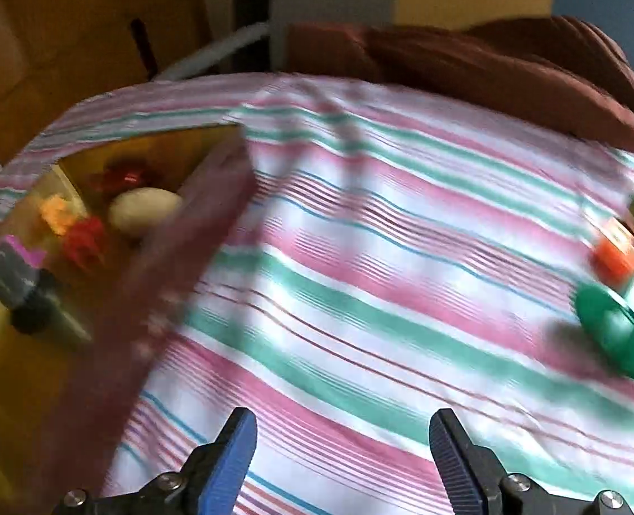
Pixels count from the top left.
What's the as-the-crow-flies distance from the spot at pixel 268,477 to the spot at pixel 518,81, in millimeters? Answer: about 404 mm
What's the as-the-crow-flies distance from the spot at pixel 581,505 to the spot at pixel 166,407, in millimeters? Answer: about 172 mm
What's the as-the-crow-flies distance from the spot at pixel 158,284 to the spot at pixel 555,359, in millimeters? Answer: about 207 mm
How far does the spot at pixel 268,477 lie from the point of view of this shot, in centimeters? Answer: about 12.2 cm
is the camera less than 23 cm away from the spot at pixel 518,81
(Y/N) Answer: N
